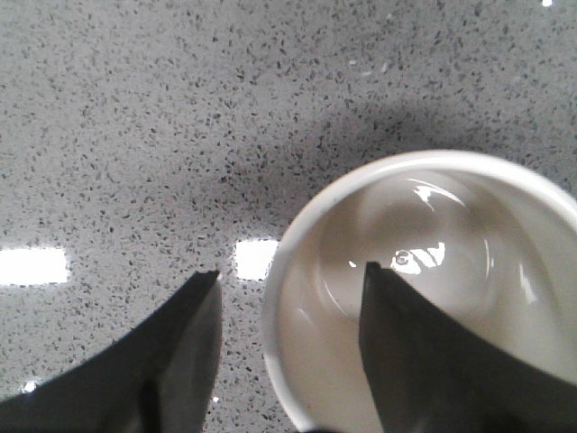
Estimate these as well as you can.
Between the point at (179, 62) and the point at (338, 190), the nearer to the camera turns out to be the point at (338, 190).
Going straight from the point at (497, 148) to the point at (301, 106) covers 8.8 cm.
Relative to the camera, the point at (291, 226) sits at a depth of 12.3 cm.
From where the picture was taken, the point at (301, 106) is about 20.5 cm away.
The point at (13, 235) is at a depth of 23.2 cm.
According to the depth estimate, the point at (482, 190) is 19.3 cm from the camera.
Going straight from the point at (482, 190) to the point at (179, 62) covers 15.1 cm.
